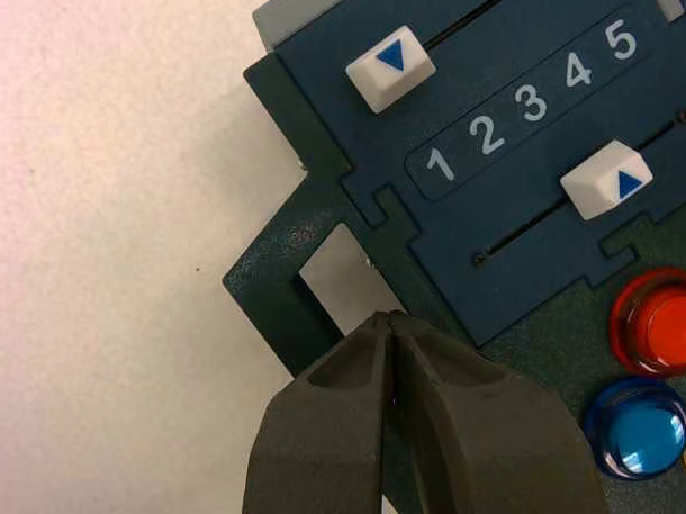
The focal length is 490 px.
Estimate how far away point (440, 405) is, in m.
0.086
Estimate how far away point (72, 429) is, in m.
0.212
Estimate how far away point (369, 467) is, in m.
0.069
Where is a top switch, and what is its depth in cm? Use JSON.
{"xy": [389, 70], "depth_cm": 11.3}
